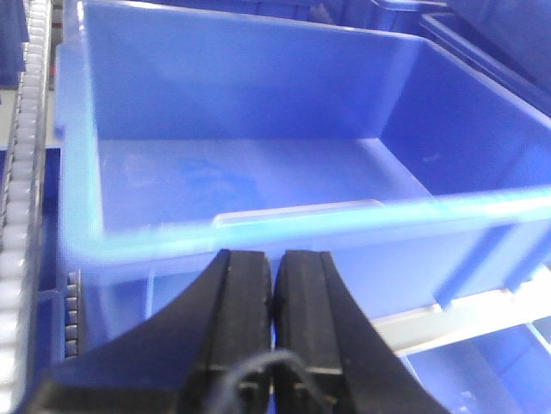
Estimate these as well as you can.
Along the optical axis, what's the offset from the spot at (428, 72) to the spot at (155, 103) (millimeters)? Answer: -82
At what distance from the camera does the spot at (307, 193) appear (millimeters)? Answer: 539
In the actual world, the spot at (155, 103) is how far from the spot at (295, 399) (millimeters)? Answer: 486
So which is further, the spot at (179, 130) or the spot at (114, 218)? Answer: spot at (179, 130)
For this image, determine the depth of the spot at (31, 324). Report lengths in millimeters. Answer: 376
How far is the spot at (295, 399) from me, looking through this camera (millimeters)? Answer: 74
